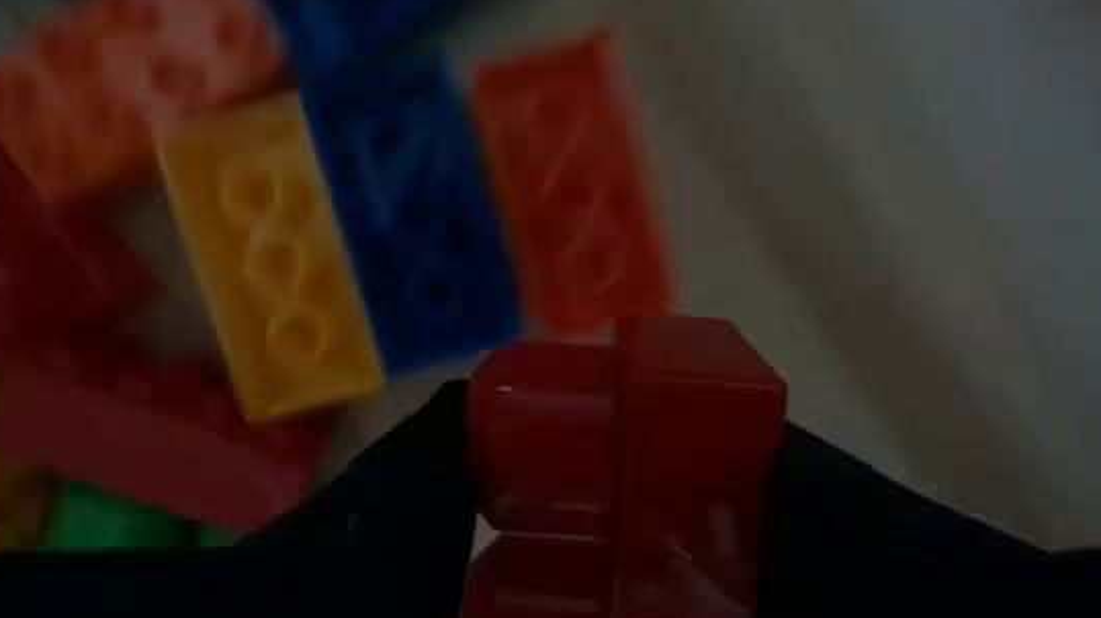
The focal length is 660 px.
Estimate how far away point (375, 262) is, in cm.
14.3
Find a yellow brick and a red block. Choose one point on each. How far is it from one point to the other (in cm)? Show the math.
Yellow brick: pixel (248, 191), depth ≈ 13.9 cm
Red block: pixel (565, 160), depth ≈ 14.5 cm
Difference in the image plane ≈ 6.8 cm
Depth difference = 14.5 - 13.9 = 0.6 cm
Distance = √(difference in the image plane² + depth difference²) = √(6.8² + 0.6²) = 6.8 cm
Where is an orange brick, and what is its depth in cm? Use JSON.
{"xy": [162, 48], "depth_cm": 13.7}
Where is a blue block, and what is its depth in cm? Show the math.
Location: (389, 121)
Edge pixels: (374, 70), (458, 356)
Span in pixels = √((458 - 374)² + (356 - 70)²) = 298 px
Actual span ≈ 6.4 cm
Depth = focal length × actual span / span in pixels = 660 × 6.4 / 298 = 14.2 cm
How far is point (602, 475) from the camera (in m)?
0.082
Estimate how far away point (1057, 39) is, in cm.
16.9
